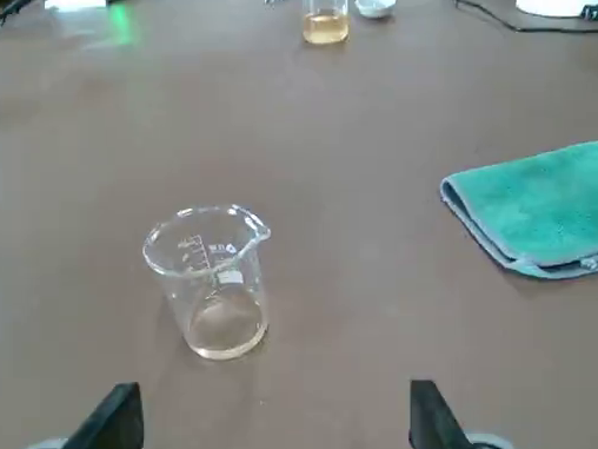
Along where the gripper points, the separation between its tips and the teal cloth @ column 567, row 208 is 170 mm.
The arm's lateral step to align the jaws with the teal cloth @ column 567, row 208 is 192 mm right.
